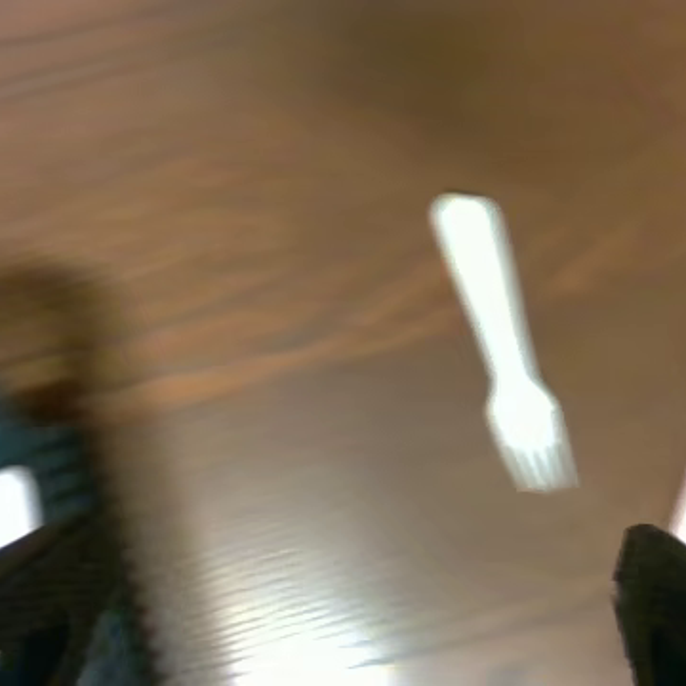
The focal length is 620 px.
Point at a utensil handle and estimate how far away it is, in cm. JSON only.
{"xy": [467, 220], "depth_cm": 33.6}
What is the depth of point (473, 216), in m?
0.34
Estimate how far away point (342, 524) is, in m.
0.33
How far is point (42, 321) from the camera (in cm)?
34.5
